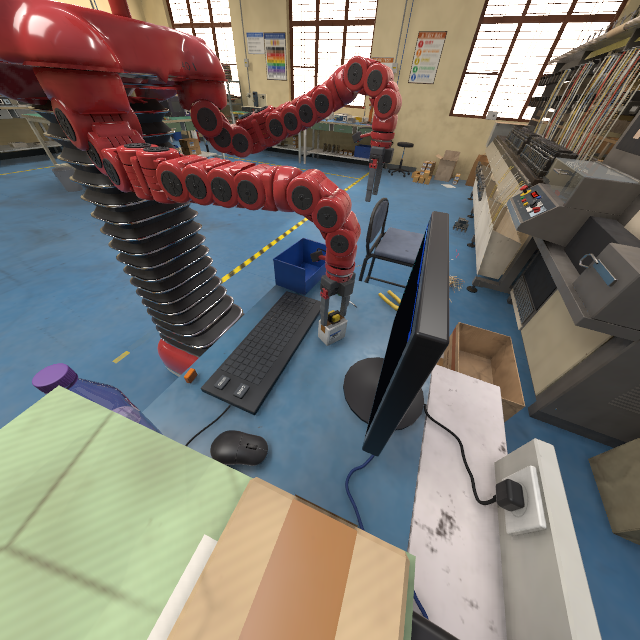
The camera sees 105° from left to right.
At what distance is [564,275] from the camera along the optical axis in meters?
1.114

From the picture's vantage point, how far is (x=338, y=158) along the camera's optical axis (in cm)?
593.9

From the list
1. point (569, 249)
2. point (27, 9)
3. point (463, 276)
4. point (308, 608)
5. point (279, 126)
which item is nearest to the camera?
point (308, 608)

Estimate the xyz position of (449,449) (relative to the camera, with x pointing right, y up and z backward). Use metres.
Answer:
(0.276, -0.276, -0.516)

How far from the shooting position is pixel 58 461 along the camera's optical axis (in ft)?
0.550

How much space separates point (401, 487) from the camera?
46.2cm

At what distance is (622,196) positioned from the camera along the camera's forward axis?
1.111 m

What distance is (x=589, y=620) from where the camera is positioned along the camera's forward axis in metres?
0.268

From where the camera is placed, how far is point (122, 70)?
52.5 centimetres

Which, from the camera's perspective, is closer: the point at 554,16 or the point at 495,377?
the point at 495,377

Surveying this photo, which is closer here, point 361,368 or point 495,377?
point 361,368

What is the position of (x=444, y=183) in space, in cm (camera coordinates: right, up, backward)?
(251.6, 275.9, -489.7)

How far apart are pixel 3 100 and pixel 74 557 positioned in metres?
7.548

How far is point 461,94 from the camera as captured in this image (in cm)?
455.9

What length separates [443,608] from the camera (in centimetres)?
35.5

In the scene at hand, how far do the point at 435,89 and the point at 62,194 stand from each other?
6446 mm

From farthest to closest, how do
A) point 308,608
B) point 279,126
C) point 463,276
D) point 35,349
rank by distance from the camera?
point 463,276 > point 35,349 > point 279,126 > point 308,608

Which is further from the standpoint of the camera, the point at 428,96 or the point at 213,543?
the point at 428,96

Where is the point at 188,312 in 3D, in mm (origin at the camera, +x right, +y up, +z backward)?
(-610, 35, -1124)

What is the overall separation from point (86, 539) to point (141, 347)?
171.2 cm

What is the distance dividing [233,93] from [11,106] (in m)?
4.205

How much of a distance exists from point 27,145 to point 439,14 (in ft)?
25.164

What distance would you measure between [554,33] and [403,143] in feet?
7.998
